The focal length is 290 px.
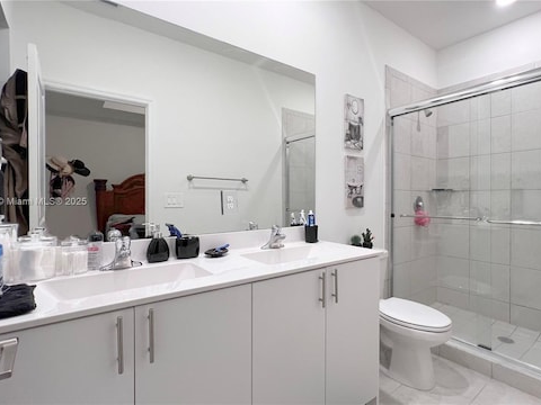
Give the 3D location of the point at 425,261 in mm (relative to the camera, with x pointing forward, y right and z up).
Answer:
(2528, 1417, -538)

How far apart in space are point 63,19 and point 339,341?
1813 mm

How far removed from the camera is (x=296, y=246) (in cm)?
170

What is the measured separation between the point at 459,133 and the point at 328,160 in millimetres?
1367

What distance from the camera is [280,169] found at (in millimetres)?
1828

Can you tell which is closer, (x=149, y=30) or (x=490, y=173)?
(x=149, y=30)

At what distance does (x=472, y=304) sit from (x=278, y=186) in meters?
1.93

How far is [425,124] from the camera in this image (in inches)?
97.6

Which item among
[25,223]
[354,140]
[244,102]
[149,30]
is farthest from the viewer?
[354,140]

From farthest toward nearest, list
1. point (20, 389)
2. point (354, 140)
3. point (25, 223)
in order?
point (354, 140) > point (25, 223) > point (20, 389)

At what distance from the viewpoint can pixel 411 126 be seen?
2.42 meters

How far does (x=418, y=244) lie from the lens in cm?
249

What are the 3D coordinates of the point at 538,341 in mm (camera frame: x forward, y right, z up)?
(1951, 1973, -1026)

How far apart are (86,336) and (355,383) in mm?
1227

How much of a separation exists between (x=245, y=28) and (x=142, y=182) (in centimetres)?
101

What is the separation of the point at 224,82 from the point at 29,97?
0.84 metres

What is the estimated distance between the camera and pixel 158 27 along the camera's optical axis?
1.45 m

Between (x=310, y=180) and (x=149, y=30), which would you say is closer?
(x=149, y=30)

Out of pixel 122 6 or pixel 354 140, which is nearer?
pixel 122 6

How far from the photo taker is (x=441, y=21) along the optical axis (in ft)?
7.50

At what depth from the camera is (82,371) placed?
0.85m

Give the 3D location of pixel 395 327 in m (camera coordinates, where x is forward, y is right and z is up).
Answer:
(1.72, 0.77, -0.77)

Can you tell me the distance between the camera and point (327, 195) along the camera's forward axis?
6.52ft
